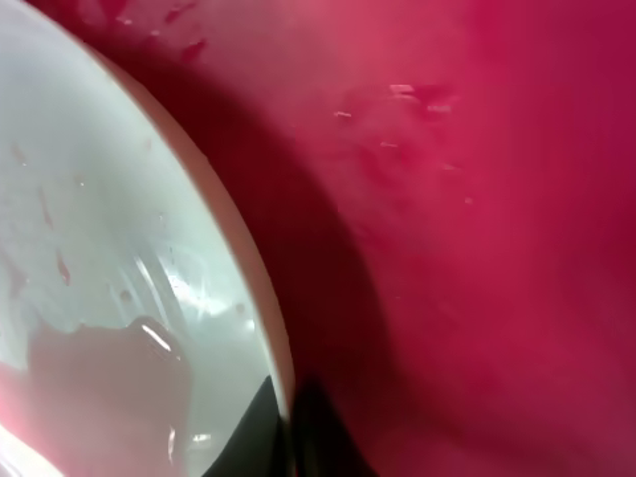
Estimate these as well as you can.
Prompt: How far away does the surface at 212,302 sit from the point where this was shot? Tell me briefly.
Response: The distance between the lens and the surface at 212,302 is 101 mm.

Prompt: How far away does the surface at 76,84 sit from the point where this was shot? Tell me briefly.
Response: The distance between the lens and the surface at 76,84 is 98 mm.

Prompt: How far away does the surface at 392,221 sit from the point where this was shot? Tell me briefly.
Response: The distance between the lens and the surface at 392,221 is 87 mm.

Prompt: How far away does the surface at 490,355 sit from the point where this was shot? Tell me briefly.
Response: The distance between the lens and the surface at 490,355 is 87 mm.

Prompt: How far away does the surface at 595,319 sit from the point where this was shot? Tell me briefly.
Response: The distance between the lens and the surface at 595,319 is 79 mm.

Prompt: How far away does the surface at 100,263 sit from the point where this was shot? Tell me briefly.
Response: The distance between the lens and the surface at 100,263 is 110 mm.

